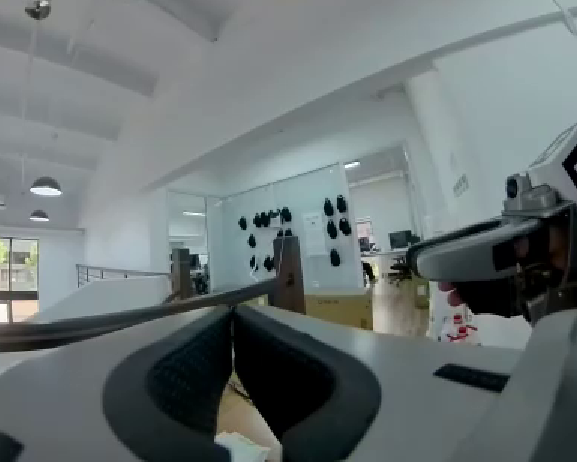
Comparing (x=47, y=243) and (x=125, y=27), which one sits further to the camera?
(x=47, y=243)

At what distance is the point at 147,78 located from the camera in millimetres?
2383

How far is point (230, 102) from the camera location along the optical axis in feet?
5.868

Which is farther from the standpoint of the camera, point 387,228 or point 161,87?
point 387,228

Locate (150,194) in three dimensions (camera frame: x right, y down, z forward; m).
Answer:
(-2.099, -0.530, 3.005)

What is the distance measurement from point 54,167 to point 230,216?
4413mm

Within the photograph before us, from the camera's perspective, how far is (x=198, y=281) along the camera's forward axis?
519.9 centimetres

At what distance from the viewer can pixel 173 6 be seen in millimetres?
1362

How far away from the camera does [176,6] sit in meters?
1.385

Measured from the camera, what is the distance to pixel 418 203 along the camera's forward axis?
2966 millimetres

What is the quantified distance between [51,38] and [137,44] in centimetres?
111.2

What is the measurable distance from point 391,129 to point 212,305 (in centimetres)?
322.9

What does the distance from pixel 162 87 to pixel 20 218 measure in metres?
4.939

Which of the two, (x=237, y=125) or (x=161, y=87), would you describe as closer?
(x=237, y=125)

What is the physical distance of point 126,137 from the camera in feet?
9.796

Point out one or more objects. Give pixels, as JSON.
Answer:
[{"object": "pack", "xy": [237, 455]}]

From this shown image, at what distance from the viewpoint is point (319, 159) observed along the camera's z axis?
3.495m

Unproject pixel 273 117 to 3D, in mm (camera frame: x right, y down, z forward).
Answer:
(-85, -848, 1576)
